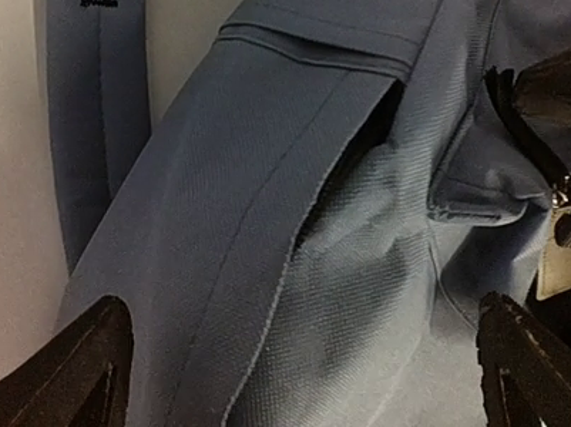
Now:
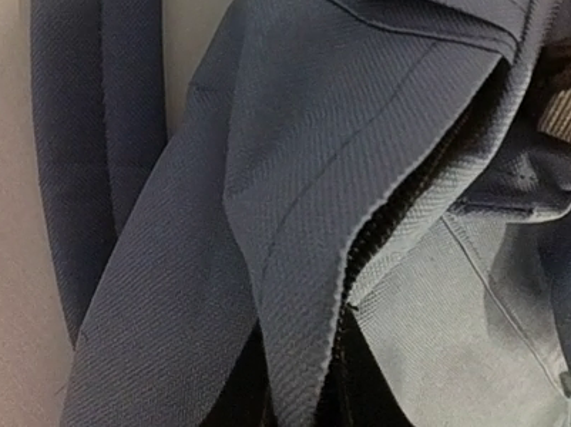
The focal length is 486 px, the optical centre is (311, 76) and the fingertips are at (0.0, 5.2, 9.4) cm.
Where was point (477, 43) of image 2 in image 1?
[379, 70]
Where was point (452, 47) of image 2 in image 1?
[360, 75]
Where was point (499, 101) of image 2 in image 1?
[397, 110]
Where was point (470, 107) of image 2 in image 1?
[369, 119]
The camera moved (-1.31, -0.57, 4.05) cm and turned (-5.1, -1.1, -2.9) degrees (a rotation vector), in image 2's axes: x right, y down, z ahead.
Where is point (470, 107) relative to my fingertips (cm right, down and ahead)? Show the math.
In image 1: (369, 119)
Lens distortion: small
Without the rotation = (369, 119) rotated by (5.1, 1.1, 2.9) degrees = (377, 79)
Disparity in x = 377 - 470 = -93 px
Pixels from centre = 377 - 311 = 66 px
Depth = (focal length * move right - pixels from centre * move ahead) / disparity = (486 * (-1.31) - 66 * 4.05) / (-93) = (-636.66 - 267.3) / (-93) = -903.96 / (-93) = 9.7 cm
Right of the camera = (x - centre x) * depth / focal length = (470 - 311) * 9.7 / 486 = 3.2 cm
Down from the camera = (y - centre y) * depth / focal length = (107 - 76) * 9.7 / 486 = 0.6 cm
Offset = (right, down, depth) - fingertips = (3.2, 0.6, 9.7) - (0.0, 5.2, 9.4) = (3.2, -4.6, 0.3) cm
Is that point where the fingertips would close? no
